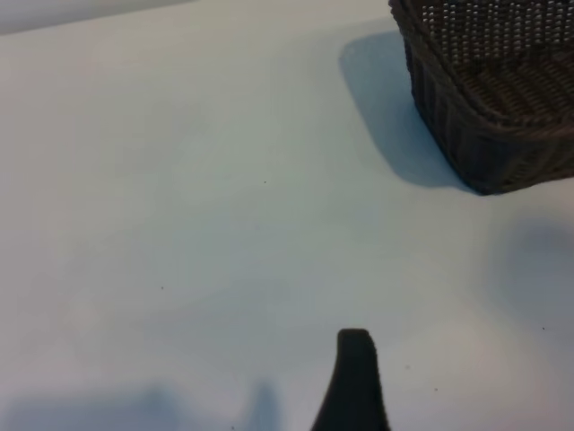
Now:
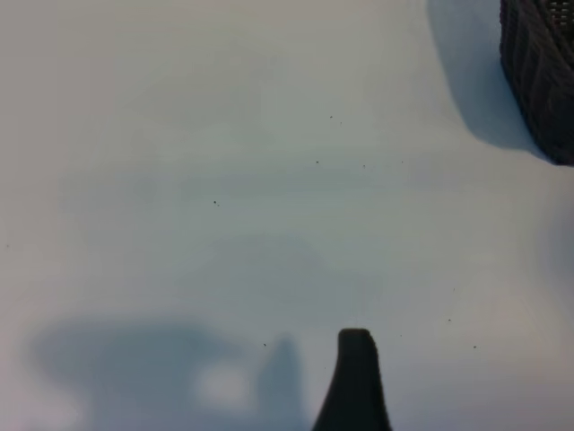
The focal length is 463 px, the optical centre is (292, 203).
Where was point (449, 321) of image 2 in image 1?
[411, 367]
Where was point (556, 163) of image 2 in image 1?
[482, 195]
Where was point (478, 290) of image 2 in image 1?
[432, 331]
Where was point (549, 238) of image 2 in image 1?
[486, 268]
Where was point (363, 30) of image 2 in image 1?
[286, 91]
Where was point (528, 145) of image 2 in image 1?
[453, 180]
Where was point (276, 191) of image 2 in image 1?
[227, 266]
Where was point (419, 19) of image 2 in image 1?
[336, 74]
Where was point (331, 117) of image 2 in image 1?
[269, 182]
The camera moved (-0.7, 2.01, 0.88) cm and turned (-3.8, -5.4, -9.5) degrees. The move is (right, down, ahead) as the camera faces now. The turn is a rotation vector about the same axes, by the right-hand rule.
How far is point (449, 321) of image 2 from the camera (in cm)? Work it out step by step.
In image 1: (411, 367)
Lens distortion: small
Without the rotation = (411, 367) rotated by (3.8, 5.4, 9.5) degrees = (429, 358)
Parallax in y = 358 - 321 = 37 px
Pixels from centre = 358 - 203 = 155 px
Depth = (focal length × move down - pixels from centre × move ahead) / parallax = (463 × 2.01 - 155 × 0.88) / 37 = (930.63 - 136.4) / 37 = 794.23 / 37 = 21.5 cm
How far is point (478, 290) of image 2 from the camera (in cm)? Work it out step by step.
In image 1: (432, 331)
Lens distortion: small
Without the rotation = (432, 331) rotated by (3.8, 5.4, 9.5) degrees = (457, 327)
Parallax in y = 327 - 290 = 37 px
Pixels from centre = 327 - 203 = 124 px
Depth = (focal length × move down - pixels from centre × move ahead) / parallax = (463 × 2.01 - 124 × 0.88) / 37 = (930.63 - 109.12) / 37 = 821.51 / 37 = 22.2 cm
